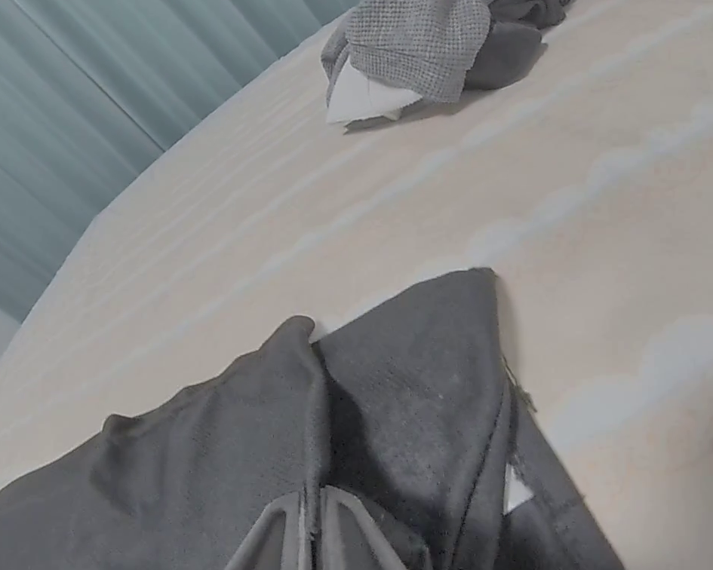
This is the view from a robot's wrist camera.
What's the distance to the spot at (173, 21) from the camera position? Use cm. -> It's roughly 109 centimetres from the lens.
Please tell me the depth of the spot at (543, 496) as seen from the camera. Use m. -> Its depth is about 0.09 metres.
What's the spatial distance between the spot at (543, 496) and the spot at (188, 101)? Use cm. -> Around 155 centimetres, point to point.
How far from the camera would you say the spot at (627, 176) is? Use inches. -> Around 5 inches.
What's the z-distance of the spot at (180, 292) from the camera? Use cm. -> It's roughly 30 centimetres from the lens.
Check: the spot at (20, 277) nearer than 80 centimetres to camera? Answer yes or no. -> no
